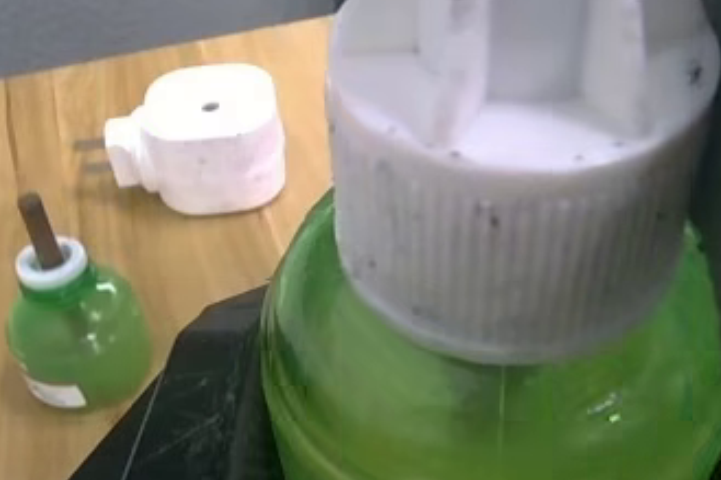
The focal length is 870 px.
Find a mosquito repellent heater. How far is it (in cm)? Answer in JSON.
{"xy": [202, 141], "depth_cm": 35.2}
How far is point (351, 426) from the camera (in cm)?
6.5
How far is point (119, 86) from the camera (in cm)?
46.4
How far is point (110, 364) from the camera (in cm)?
28.9
